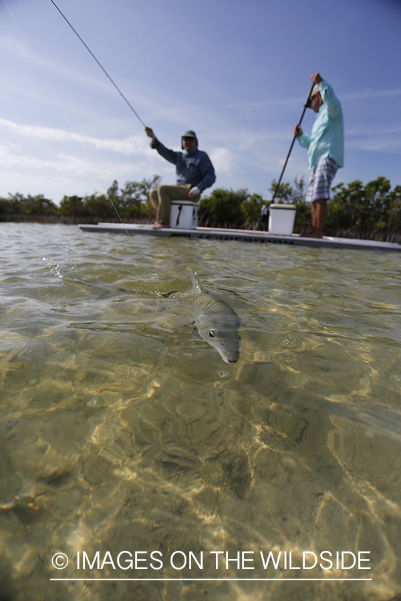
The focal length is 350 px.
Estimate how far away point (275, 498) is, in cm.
79.9
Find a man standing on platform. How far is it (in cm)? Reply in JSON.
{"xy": [322, 150], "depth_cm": 340.5}
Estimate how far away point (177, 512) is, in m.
0.780
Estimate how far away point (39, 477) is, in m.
0.807
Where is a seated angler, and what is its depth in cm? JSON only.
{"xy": [186, 175], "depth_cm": 424.1}
